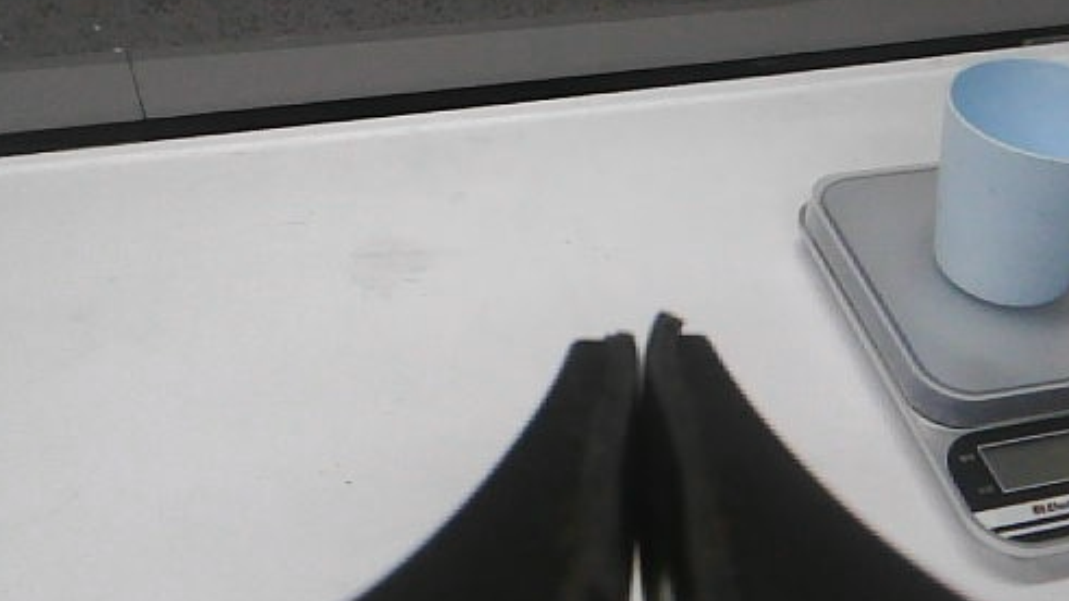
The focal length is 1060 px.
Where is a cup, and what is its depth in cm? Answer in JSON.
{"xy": [1024, 207], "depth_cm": 40.2}
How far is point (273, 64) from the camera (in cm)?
59.2
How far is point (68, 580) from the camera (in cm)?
37.1
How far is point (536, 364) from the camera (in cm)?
46.0
